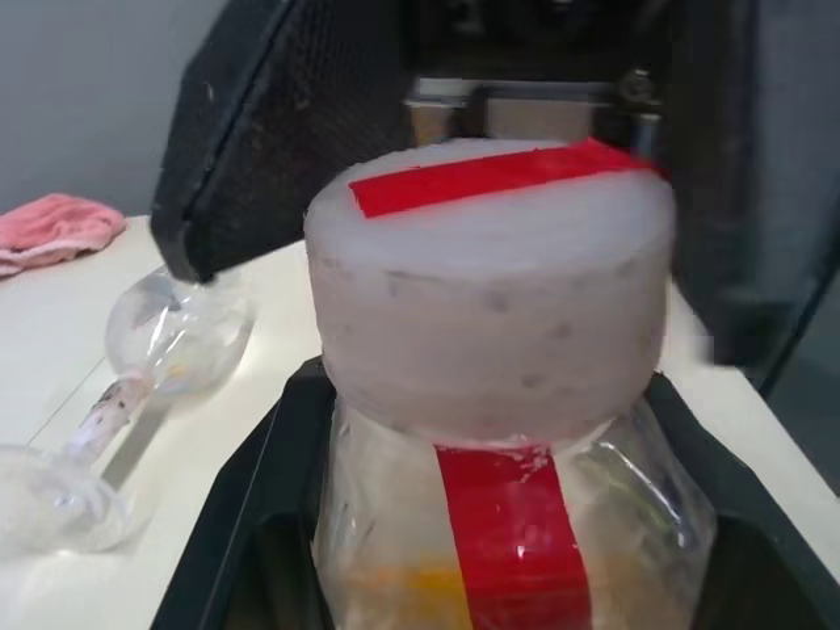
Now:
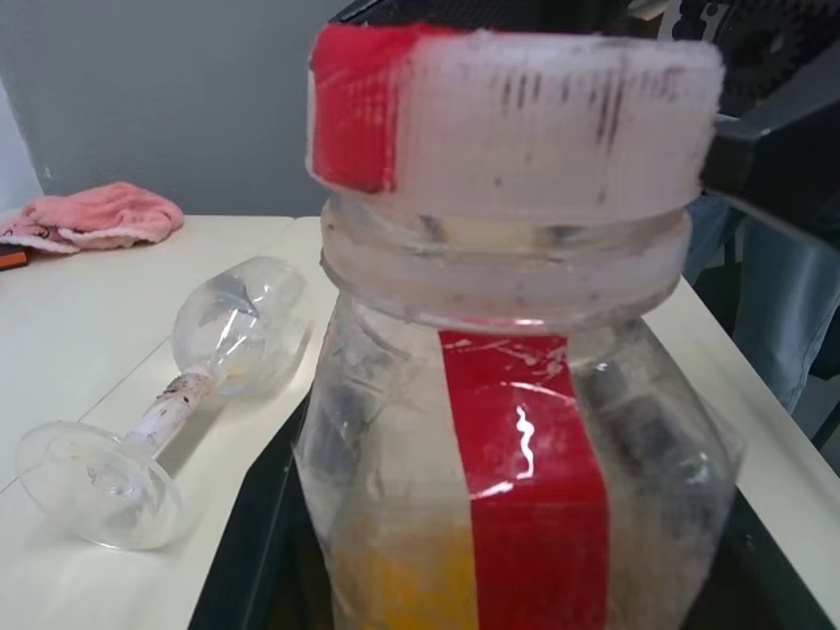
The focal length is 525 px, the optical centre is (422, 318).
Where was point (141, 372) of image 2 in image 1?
[89, 382]
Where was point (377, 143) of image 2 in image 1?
moved
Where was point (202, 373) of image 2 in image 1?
[136, 376]
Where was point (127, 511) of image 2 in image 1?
[77, 519]
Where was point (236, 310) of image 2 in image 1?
[166, 309]
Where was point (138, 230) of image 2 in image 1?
[77, 240]
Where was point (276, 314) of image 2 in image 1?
[208, 307]
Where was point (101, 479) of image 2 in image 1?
[43, 493]
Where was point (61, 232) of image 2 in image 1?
[0, 254]
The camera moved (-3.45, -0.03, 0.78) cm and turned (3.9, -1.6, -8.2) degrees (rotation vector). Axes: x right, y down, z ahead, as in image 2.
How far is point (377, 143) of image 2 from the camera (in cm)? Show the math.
Match in image 1: it moved, so can't triangulate
Depth ≈ 6.0 cm
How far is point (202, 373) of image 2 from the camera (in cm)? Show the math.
Match in image 1: (136, 376)
Lens distortion: small
With the camera's turn undone = (136, 376) rotated by (-3.9, 1.6, 8.2) degrees = (145, 371)
Parallax in x = 145 − 202 = -57 px
Pixels from centre = 145 − 422 = -277 px
Depth = (focal length × move right − pixels from centre × move ahead) / parallax = (525 × (-3.45) − (-277) × 0.78) / (-57) = (-1811.25 − (-216.06)) / (-57) = -1595.19 / (-57) = 28.0 cm
